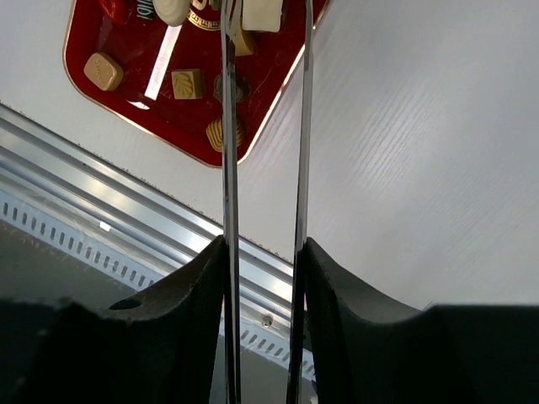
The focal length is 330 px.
(1) How far would I have to move to get from the red tray located at column 178, row 121 to the tan box located at column 188, row 83 in a straight line?
Solution: 40mm
(2) Judging by the image, how wide do you think the tan box located at column 188, row 83 is?
Solution: 23mm
(3) What distance separates the tan box located at column 188, row 83 from the camera?
Solution: 254mm
